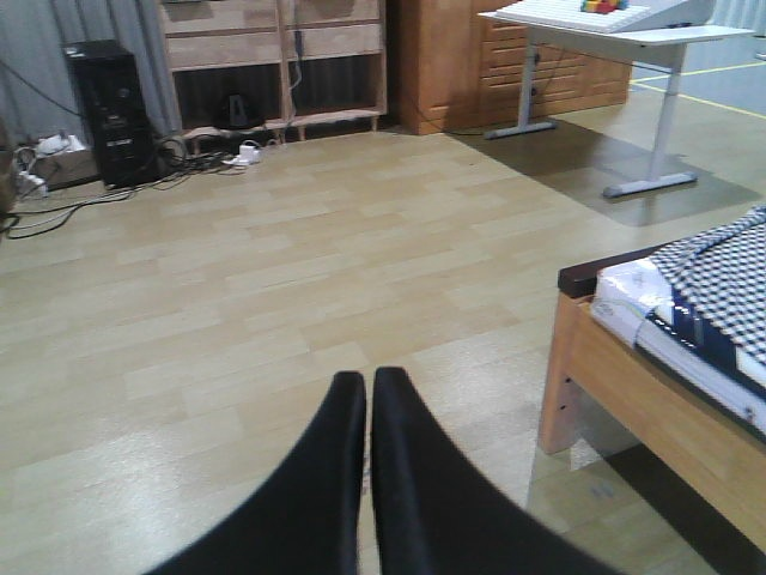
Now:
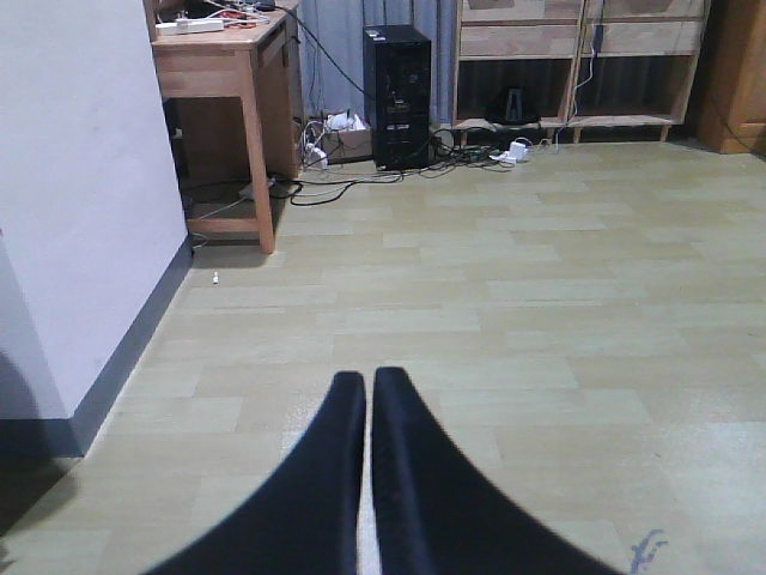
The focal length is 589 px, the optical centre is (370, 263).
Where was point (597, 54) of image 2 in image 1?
[301, 58]
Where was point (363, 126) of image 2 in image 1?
[82, 146]
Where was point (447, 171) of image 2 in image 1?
[181, 181]
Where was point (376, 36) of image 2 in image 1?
[74, 53]
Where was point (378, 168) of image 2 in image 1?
[107, 187]
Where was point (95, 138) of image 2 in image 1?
out of view
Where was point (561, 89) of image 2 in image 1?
[278, 92]
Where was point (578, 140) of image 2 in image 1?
[304, 138]
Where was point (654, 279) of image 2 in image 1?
[369, 247]
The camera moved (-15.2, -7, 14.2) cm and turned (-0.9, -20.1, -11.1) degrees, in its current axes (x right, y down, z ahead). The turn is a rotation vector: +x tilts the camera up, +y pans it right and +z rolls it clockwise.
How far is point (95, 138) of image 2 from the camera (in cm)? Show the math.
In image 1: out of view, so can't triangulate
Depth: about 139.7 cm
